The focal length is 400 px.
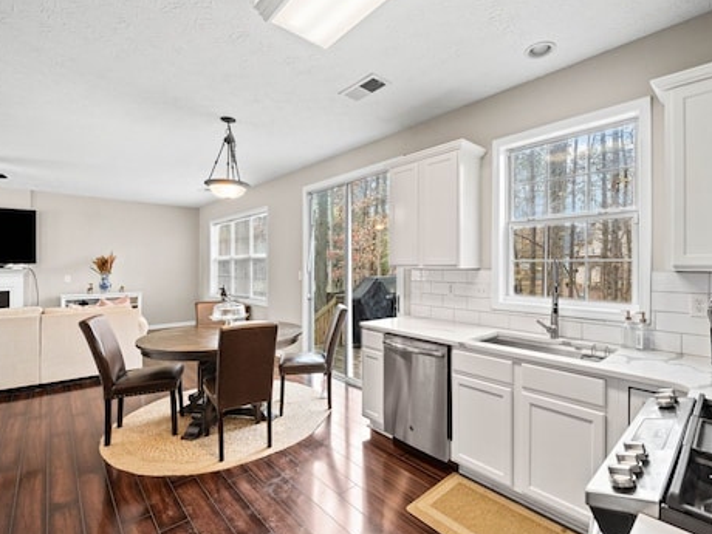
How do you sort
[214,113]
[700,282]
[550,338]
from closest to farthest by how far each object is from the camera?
[700,282] < [550,338] < [214,113]

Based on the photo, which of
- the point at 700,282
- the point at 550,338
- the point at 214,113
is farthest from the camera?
the point at 214,113

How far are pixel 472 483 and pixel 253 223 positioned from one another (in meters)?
5.66

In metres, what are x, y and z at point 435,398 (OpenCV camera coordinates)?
(0.54, 0.87, 2.54)

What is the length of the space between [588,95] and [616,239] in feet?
3.04

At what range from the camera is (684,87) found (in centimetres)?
175

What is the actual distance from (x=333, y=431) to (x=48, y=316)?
3.45 metres

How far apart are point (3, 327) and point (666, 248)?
5.78 metres

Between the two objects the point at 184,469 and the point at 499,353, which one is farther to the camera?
the point at 184,469

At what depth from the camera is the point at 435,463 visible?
2.61 meters

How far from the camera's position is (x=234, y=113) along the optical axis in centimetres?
364

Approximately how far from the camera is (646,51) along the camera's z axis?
219cm

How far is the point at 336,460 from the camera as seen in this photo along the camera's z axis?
273cm

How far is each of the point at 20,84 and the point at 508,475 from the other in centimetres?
427

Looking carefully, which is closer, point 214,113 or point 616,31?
point 616,31

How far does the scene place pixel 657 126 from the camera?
6.92 feet

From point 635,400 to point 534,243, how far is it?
1408 millimetres

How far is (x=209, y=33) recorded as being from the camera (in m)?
2.46

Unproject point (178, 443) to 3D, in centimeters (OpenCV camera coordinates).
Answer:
(-132, 135, 310)

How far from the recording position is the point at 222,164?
5.30 metres

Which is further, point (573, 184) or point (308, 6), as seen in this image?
point (573, 184)

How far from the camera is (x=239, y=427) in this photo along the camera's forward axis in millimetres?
3364

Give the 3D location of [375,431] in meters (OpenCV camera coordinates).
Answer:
(0.17, 1.34, 3.16)
